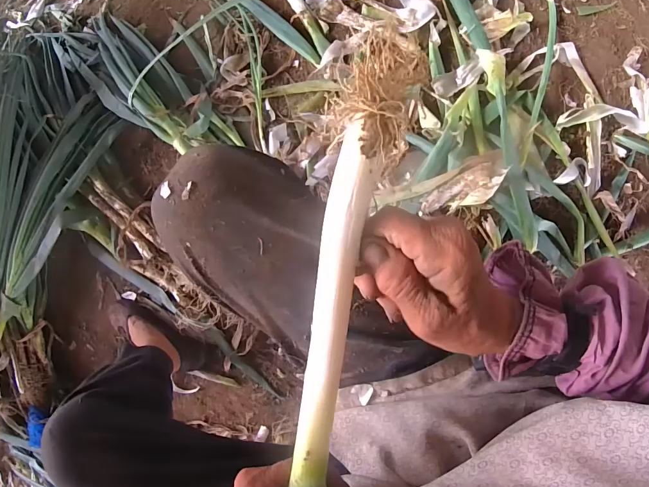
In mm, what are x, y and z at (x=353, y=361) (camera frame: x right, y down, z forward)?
(21, 98, 319)

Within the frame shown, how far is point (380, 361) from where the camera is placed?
1.025 feet

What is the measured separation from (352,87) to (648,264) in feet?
2.33

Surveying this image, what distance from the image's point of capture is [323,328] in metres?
0.22

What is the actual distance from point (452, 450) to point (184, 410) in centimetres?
66.0

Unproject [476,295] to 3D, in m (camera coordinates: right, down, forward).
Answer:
(0.083, 0.030, 0.206)

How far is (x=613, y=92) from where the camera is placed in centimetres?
61.5

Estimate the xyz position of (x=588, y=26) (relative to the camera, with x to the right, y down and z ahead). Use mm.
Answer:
(540, -474, 611)

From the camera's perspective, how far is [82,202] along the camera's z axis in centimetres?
73.4

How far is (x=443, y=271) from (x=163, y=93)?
722 millimetres

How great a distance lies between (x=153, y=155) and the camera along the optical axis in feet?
2.48

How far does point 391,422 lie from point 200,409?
59.5 centimetres

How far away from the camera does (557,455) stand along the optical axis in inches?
7.35

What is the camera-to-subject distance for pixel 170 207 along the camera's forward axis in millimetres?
297

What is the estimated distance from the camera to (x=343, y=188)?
20.2cm

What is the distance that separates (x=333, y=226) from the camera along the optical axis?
208 mm
